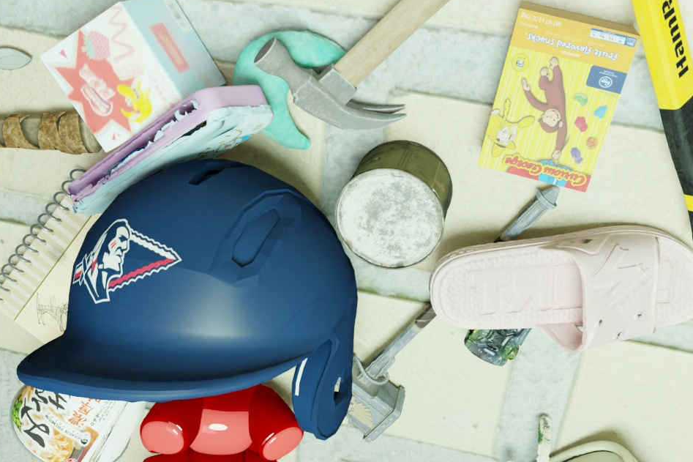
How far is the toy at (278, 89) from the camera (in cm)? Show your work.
Endpoints: (311, 31), (270, 139)
Real size ≈ 9.8 cm
Size in pixels = √((311 - 270)² + (139 - 31)²) = 116 px
Focal length ≈ 670 px
Distance = focal length · real size / size in pixels = 670 · 9.8 / 116 = 56.6 cm
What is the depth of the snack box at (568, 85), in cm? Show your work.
Endpoints: (581, 15), (536, 180)
Real size ≈ 13.4 cm
Size in pixels = √((581 - 536)² + (180 - 15)²) = 171 px
Distance = focal length · real size / size in pixels = 670 · 13.4 / 171 = 52.5 cm
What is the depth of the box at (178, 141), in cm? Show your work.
Endpoints: (69, 192), (264, 95)
Real size ≈ 18.6 cm
Size in pixels = √((264 - 69)² + (192 - 95)²) = 218 px
Distance = focal length · real size / size in pixels = 670 · 18.6 / 218 = 57.2 cm
